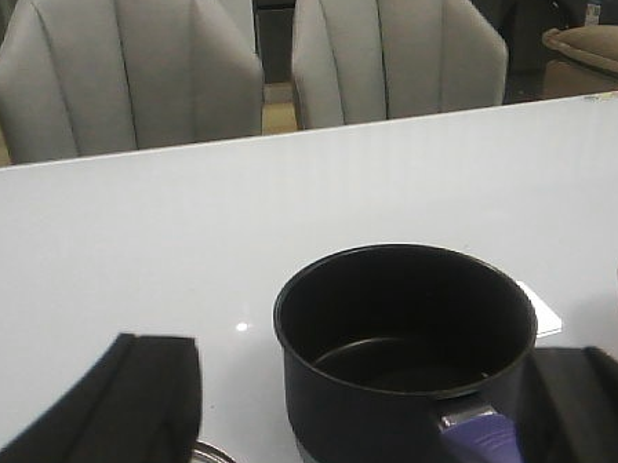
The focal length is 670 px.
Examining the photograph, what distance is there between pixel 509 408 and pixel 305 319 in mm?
159

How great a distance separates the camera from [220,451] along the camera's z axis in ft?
1.45

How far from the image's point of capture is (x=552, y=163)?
2.825 ft

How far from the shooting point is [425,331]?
1.719ft

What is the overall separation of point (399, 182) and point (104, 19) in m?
0.79

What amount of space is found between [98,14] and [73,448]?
1370 mm

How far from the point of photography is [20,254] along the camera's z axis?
69.7 cm

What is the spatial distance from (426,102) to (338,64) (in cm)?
22.0

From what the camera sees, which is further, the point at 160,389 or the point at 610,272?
the point at 610,272

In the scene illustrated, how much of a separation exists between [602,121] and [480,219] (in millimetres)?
393

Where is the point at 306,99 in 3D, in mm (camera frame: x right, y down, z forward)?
(-4, -259, 1330)

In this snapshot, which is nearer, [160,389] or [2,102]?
[160,389]

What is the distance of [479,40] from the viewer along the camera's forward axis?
140.5 cm

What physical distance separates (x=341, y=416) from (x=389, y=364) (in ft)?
0.42

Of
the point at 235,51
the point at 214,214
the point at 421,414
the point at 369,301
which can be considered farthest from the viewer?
the point at 235,51

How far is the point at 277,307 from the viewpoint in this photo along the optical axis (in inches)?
17.29

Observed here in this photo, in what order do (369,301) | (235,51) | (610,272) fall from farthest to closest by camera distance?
(235,51) → (610,272) → (369,301)

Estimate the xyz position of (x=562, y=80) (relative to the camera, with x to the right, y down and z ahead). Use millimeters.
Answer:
(719, -430, 1879)

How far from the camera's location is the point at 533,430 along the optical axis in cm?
10.2

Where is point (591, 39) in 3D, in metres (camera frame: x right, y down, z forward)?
(0.767, -0.524, 1.795)

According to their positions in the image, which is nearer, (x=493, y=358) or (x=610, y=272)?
(x=493, y=358)

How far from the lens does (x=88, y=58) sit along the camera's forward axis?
132.6 cm

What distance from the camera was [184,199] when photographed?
0.80 meters
